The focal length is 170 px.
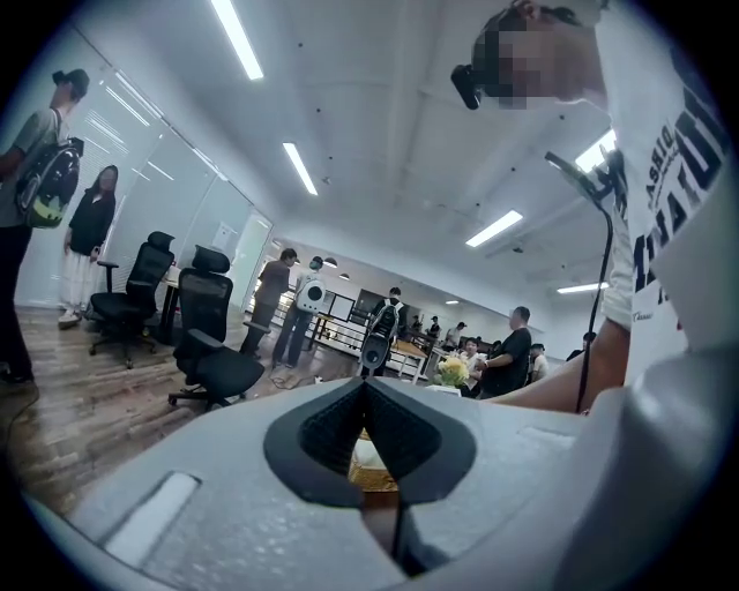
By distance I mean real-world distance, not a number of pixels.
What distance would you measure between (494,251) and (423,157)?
2687 mm

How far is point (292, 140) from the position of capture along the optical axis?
2.509 m

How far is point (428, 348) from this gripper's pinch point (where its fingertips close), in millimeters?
4455

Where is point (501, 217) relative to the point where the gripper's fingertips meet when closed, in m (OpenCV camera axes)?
(1.766, -1.044, 1.753)

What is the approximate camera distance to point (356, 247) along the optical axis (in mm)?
3996

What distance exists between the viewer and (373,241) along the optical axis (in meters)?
4.009

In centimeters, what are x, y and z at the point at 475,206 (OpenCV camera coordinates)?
(206.4, -165.5, 282.2)

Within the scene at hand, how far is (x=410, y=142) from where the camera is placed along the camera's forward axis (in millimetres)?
2220

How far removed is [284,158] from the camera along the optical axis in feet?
9.684

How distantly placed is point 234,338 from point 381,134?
4.002 m

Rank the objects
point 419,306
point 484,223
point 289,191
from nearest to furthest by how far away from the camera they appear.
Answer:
point 484,223, point 289,191, point 419,306

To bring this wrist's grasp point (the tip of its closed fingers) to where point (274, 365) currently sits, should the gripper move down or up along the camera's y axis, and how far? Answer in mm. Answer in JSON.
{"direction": "down", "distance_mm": 940}

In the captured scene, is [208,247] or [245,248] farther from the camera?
[245,248]

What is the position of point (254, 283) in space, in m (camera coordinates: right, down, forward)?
(-2.797, -0.236, 3.946)

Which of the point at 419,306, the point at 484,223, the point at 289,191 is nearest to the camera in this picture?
the point at 484,223

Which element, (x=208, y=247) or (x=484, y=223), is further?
(x=484, y=223)

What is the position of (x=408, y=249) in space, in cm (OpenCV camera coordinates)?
(97.5, -101.0, 398.2)

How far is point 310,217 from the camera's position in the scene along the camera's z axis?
4100 mm

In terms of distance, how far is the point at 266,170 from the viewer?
2892 mm

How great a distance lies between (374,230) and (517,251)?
2.993 m

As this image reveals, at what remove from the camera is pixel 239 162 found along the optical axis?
224.1 centimetres

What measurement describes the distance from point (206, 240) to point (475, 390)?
4.817 m

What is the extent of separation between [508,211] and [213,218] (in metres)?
4.400

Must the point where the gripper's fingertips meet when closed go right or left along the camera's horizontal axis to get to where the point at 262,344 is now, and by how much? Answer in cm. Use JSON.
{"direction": "left", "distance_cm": 176.3}

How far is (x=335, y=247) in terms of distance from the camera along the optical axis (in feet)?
13.118

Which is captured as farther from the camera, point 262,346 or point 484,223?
point 484,223

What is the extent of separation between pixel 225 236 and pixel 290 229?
167.0cm
